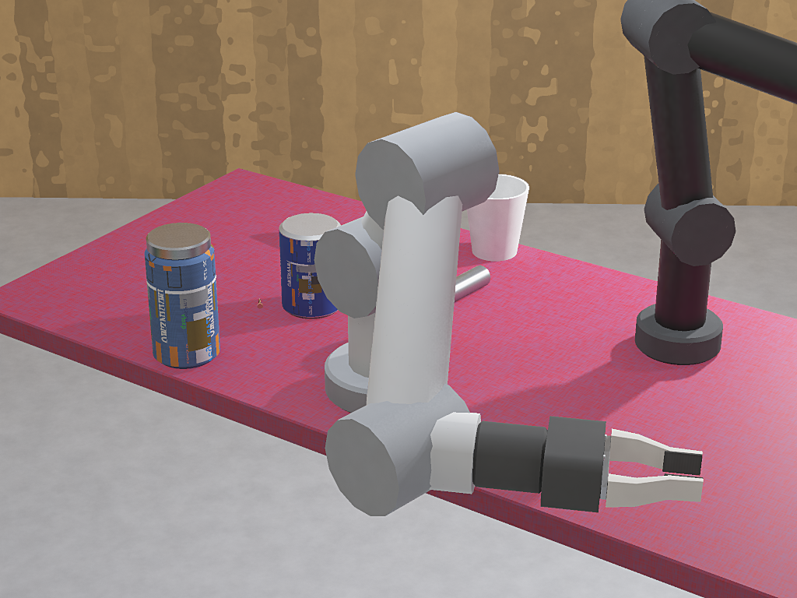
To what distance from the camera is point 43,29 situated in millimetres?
4120

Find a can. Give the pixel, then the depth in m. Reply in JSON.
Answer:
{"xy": [301, 265], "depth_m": 1.822}

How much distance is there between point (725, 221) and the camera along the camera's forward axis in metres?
1.687

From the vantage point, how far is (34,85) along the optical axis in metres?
4.192

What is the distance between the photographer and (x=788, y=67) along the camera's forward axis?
5.084 ft

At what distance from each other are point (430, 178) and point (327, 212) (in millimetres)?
673

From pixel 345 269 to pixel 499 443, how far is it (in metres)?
0.291

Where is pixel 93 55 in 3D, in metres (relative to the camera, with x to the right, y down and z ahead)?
(-0.822, -0.654, 4.149)

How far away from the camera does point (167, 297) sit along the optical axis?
1703 mm

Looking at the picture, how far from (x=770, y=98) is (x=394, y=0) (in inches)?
41.10

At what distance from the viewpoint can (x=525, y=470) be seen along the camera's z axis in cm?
140.1

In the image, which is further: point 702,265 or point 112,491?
point 112,491

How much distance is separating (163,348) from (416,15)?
248.8 cm

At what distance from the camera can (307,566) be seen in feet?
9.268

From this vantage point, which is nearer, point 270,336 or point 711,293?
point 270,336

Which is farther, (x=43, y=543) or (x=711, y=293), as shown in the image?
(x=711, y=293)

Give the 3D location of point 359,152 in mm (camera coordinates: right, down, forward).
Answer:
(-108, -405, 4252)

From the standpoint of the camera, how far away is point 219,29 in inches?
161.60
